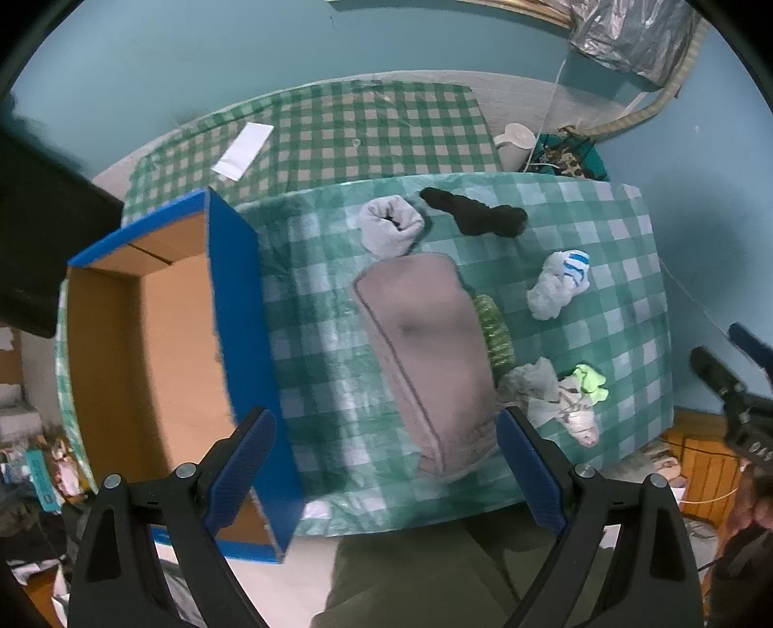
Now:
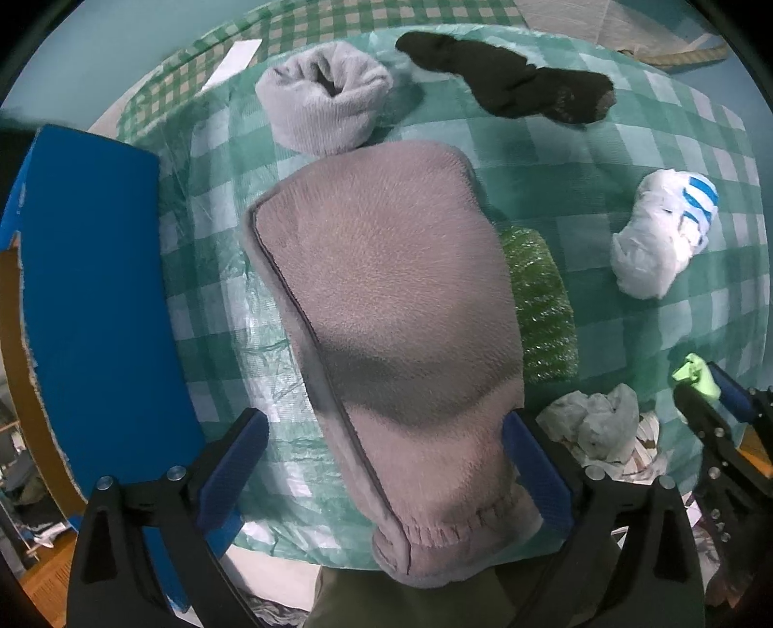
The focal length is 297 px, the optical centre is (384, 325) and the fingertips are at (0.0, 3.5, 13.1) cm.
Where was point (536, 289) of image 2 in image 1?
[490, 321]
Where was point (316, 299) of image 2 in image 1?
[393, 330]
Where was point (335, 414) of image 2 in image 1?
[404, 381]
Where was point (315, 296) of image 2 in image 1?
[393, 329]
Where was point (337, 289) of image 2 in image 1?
[403, 325]
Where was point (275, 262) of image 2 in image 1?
[371, 310]
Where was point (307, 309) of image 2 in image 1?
[388, 335]
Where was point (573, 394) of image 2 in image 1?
[515, 368]
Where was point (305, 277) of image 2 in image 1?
[387, 319]
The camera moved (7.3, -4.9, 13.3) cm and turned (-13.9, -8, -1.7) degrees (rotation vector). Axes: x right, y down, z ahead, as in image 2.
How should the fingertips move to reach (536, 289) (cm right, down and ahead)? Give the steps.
In image 1: (490, 321)
Lens distortion: large, but it mostly cancels out here
Corrected for the turn = (490, 321) rotated by (13.9, 8, 1.7) degrees = (546, 249)
Shift in y = 249 - 289 = -40 px
Pixels from centre = 249 - 325 = -76 px
Depth = (focal length * move down - pixels from centre * move ahead) / shift = (297 * (-4.9) - (-76) * 13.3) / (-40) = (-1455.3 - (-1010.8)) / (-40) = -444.5 / (-40) = 11.1 cm
Right of the camera ~ 6.3 cm
Down from the camera ~ -1.5 cm
From the fingertips = (right, down, depth) - fingertips = (6.3, -1.5, 11.1) - (0.0, 3.5, 13.1) = (6.3, -5.0, -2.0) cm
If I closed now, would that point be between the fingertips? no
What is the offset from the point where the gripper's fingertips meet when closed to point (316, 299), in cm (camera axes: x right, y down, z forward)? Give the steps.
In image 1: (393, 330)
Lens distortion: small
Corrected for the turn = (393, 330) rotated by (13.9, 8, 1.7) degrees = (437, 257)
Shift in x = 437 - 316 = 121 px
Pixels from centre = 437 - 384 = 53 px
Depth = (focal length * move right - pixels from centre * move ahead) / shift = (297 * 7.3 - 53 * 13.3) / 121 = (2168.1 - 704.9) / 121 = 1463.2 / 121 = 12.1 cm
Right of the camera = (x - centre x) * depth / focal length = (316 - 384) * 12.1 / 297 = -2.8 cm
Down from the camera = (y - centre y) * depth / focal length = (299 - 325) * 12.1 / 297 = -1.1 cm
From the fingertips = (right, down, depth) - fingertips = (-2.8, -1.1, 12.1) - (0.0, 3.5, 13.1) = (-2.8, -4.6, -1.0) cm
If I closed now, would that point be between the fingertips? no
